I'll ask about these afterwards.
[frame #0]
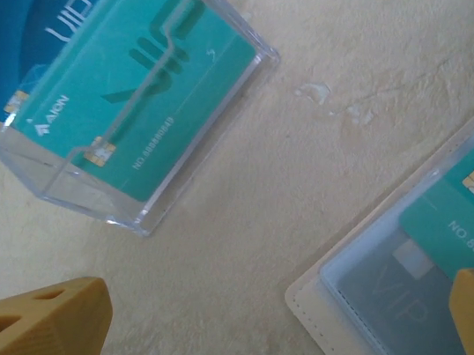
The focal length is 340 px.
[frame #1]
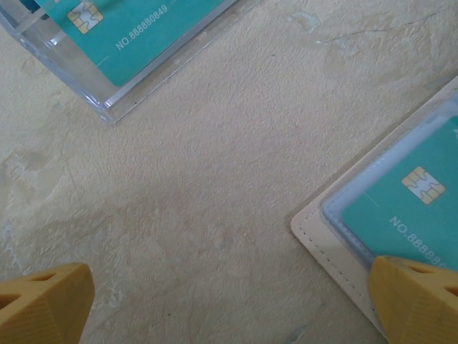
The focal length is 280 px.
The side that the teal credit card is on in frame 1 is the right.
